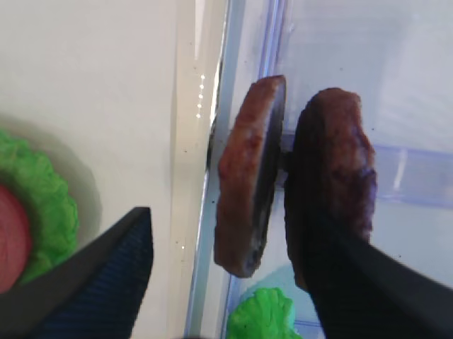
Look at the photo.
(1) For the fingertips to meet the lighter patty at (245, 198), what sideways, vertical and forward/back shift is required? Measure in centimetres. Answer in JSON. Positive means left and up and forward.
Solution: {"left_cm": -0.6, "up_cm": 1.4, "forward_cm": -0.3}
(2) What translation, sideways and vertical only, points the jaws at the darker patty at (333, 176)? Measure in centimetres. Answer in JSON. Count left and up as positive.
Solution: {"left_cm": -3.6, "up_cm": 2.0}
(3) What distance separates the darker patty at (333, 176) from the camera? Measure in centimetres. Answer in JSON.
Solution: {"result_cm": 11.7}
